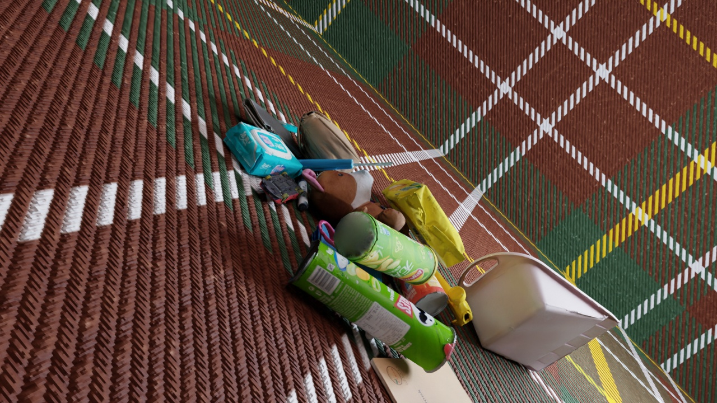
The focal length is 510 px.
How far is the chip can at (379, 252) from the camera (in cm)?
79.0
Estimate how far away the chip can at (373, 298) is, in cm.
69.7
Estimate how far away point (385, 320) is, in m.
0.79
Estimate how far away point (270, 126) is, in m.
1.00
